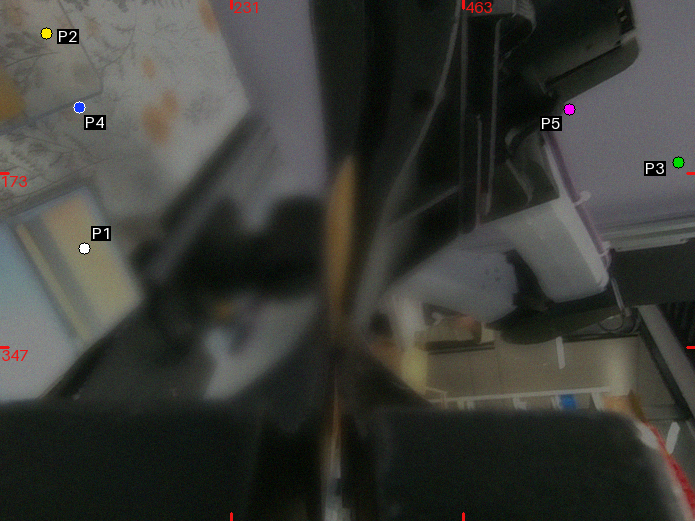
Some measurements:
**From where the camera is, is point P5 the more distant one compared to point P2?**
Yes

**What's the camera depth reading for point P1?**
0.318 m, roughly.

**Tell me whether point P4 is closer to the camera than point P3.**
Yes

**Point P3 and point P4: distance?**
About 0.762 m apart.

